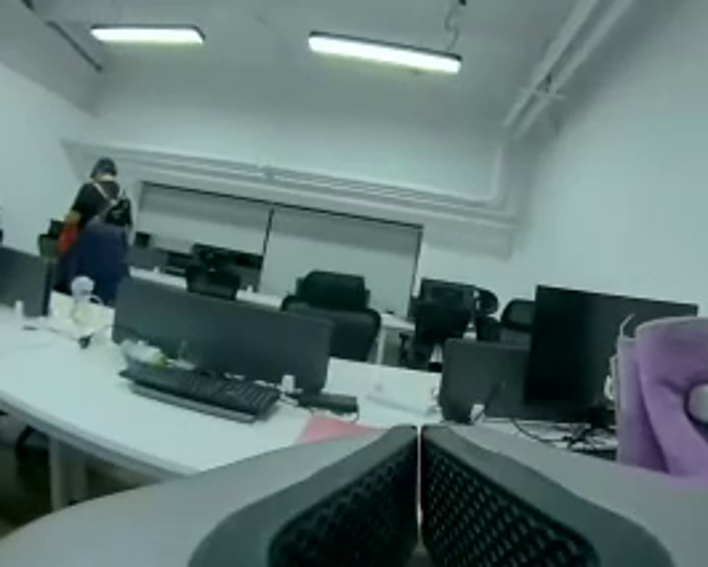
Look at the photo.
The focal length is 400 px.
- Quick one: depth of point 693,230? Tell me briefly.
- The distance from the camera to point 693,230 is 54.0 inches.
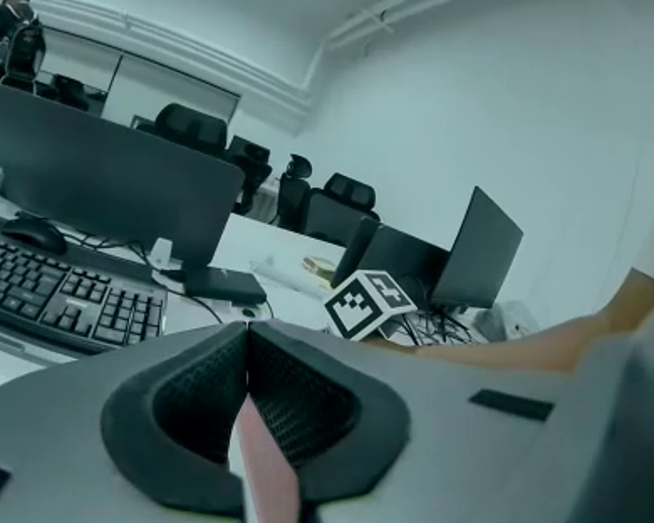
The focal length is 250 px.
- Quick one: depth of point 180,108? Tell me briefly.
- The distance from the camera to point 180,108 is 34.2 inches.
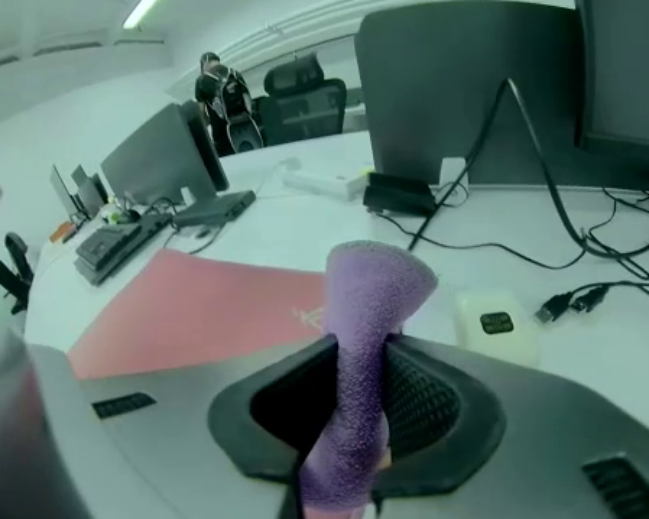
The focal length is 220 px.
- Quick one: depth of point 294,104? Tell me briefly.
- The distance from the camera to point 294,104 is 36.9 inches.
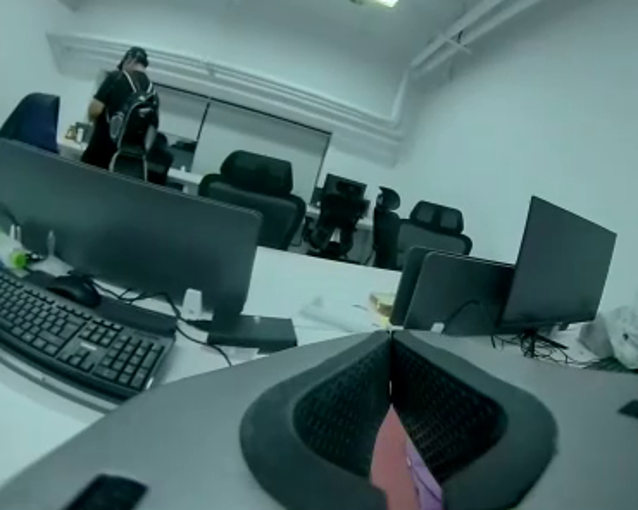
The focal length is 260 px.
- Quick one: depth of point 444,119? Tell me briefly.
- The distance from the camera to point 444,119 is 94.1 inches.
